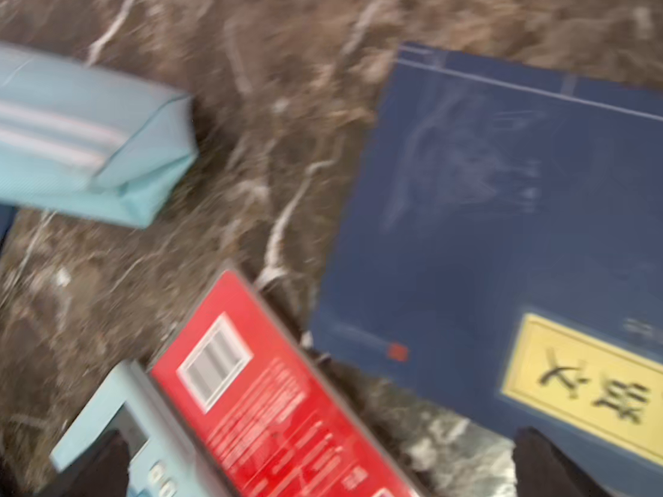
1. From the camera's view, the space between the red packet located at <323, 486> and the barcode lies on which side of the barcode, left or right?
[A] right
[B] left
[A] right
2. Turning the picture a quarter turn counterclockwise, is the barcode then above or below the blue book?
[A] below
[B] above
[A] below
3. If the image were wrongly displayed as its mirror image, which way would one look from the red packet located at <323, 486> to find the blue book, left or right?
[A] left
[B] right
[A] left
